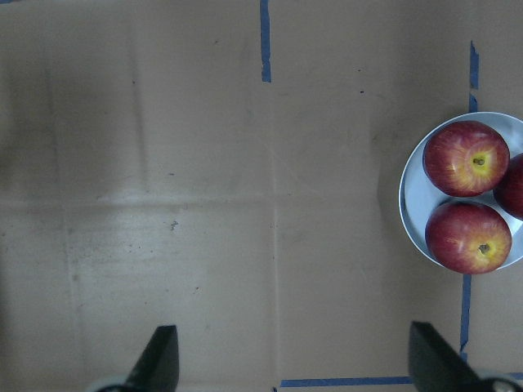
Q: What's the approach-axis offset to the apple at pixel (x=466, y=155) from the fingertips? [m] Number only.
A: 0.22
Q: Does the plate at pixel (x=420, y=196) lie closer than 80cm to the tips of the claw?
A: yes
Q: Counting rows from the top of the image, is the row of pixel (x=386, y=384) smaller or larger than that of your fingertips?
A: larger
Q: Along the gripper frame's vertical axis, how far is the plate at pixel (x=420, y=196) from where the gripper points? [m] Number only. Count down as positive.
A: -0.03
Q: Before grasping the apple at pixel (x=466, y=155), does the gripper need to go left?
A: no
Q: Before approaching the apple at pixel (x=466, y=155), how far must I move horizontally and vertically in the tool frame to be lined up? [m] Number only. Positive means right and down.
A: (0.18, -0.08)
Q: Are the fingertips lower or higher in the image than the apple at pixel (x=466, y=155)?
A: lower
